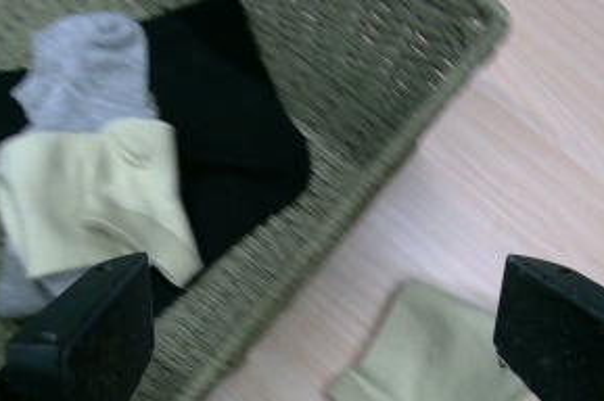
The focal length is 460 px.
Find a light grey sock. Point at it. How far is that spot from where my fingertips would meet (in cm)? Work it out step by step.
Where the fingertips would meet: at (319, 276), depth ≈ 11.2 cm
Light grey sock: at (82, 88), depth ≈ 27.2 cm
Ahead = object depth − fingertip depth = 27.2 − 11.2 = 16.0 cm
Right of the fingertips ≈ -13.0 cm
Down from the fingertips ≈ -10.4 cm
Total distance = √(ahead² + right² + down²) = √(16.0² + (-13.0)² + (-10.4)²) = 23.1 cm
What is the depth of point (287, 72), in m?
0.295
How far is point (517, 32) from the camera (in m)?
0.305
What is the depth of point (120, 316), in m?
0.081
